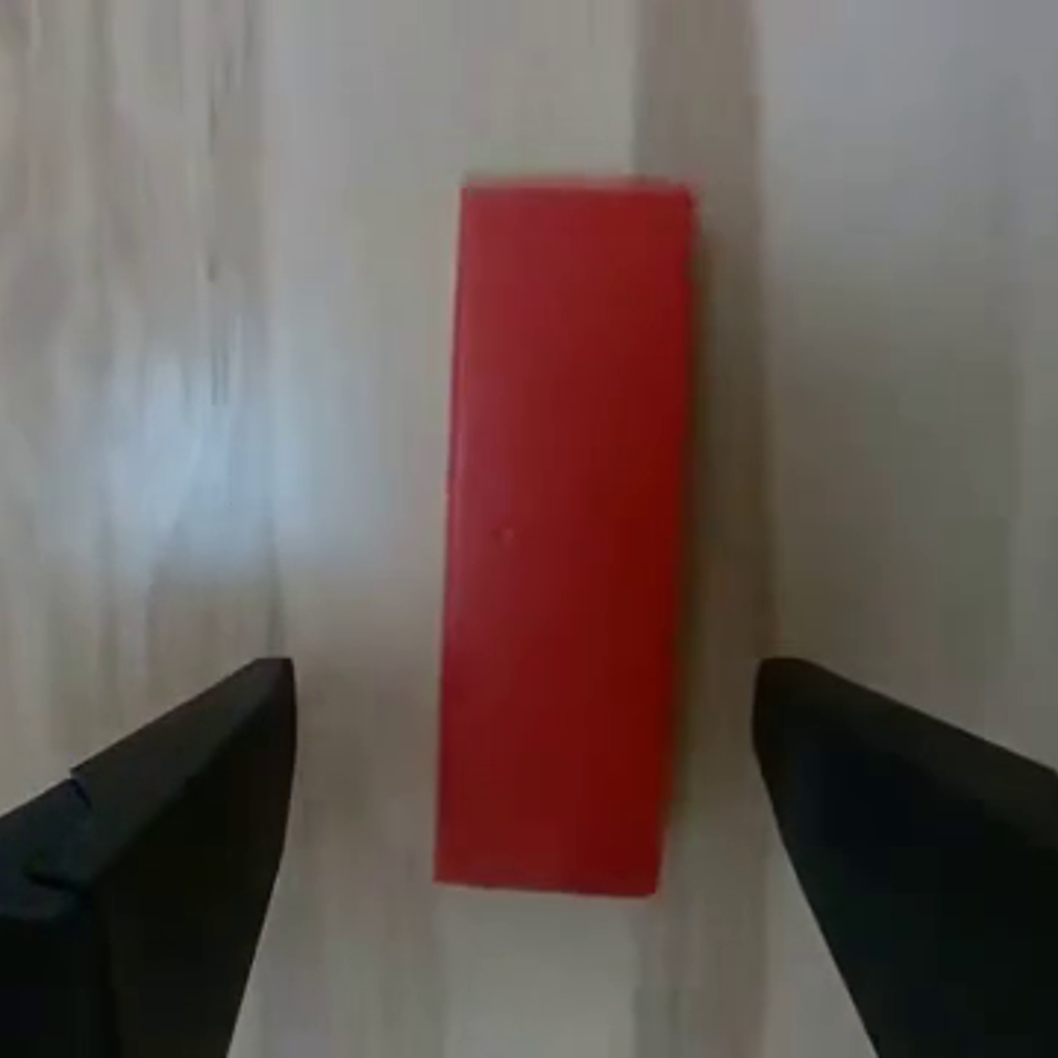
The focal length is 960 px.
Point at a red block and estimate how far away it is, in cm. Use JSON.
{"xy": [574, 248], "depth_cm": 10.0}
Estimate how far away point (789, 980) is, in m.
0.119
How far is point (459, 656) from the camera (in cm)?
10.4
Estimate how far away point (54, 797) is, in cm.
7.0
